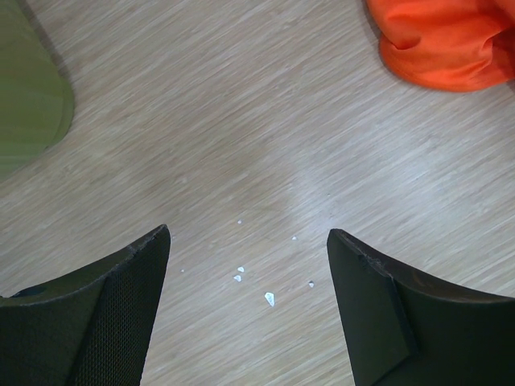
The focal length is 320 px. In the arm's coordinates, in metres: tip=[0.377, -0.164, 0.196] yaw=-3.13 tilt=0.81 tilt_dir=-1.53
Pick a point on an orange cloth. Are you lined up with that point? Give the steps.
Orange cloth: at (444, 44)
Where the gripper would land, going straight down: (258, 201)
Gap right in the image ≈ 0.162 m
Gap up in the image ≈ 0.140 m
Image right, in the arm's axes = (cos(yaw), sin(yaw)) = (cos(-3.13), sin(-3.13)) = (-1.000, -0.012)
Image up, in the arm's axes = (-sin(yaw), cos(yaw)) = (0.012, -1.000)
Move = gap right × image right + gap up × image up = 0.162 × (-1.000, -0.012) + 0.140 × (0.012, -1.000) = (-0.160, -0.142) m
New position = tip + move = (0.377, -0.164) + (-0.160, -0.142) = (0.217, -0.306) m
Distance to move = √((-0.160)² + (-0.142)²) = 0.214 m
Lined up (within 0.02 m)? 0.214 ≥ 0.02, so no
